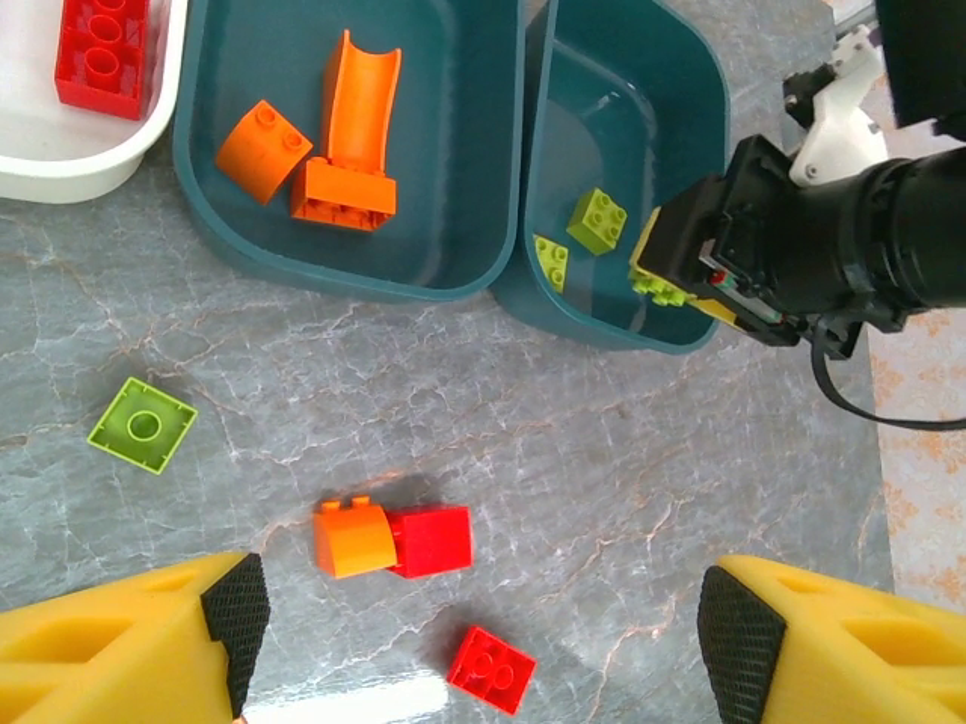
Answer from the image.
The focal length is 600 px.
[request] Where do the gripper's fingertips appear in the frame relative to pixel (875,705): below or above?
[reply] above
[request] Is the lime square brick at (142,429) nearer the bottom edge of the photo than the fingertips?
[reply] no
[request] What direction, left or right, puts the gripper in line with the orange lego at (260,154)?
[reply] left
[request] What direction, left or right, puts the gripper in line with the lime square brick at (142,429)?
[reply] left
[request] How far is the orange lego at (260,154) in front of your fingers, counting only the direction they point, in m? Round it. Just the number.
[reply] 0.23
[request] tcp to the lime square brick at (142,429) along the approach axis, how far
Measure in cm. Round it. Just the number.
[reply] 15
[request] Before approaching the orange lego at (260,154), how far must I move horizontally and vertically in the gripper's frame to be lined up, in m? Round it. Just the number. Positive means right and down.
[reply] [-0.11, -0.04]
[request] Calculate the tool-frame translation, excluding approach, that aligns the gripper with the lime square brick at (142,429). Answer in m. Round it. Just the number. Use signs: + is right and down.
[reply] [-0.15, 0.06]
